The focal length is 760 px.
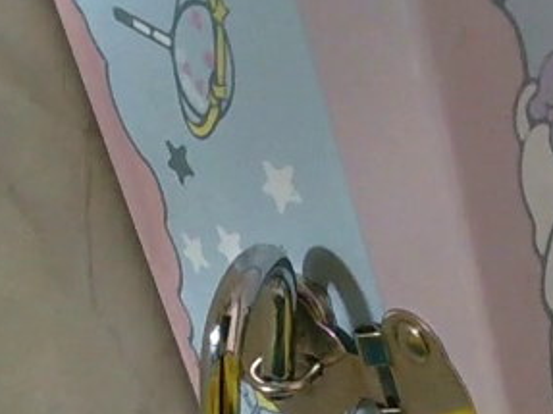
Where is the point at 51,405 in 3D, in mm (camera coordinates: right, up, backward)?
(-38, -34, -128)

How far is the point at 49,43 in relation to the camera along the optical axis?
12.3cm

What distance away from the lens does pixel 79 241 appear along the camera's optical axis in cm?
12.9

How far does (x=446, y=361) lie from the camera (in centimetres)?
8.1

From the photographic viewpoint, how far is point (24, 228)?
0.403 feet

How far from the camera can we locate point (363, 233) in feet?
0.27

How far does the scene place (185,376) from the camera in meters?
0.14

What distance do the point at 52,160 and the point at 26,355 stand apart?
32 millimetres

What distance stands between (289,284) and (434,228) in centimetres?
1.8

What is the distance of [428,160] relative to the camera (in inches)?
3.11

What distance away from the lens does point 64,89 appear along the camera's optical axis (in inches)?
4.92

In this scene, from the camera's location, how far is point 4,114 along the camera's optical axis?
0.12 metres

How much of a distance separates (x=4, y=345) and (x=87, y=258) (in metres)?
0.02

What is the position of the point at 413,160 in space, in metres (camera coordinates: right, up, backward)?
(0.014, 0.005, -0.079)

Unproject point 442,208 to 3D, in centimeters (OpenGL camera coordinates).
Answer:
(1.7, 0.0, -7.8)
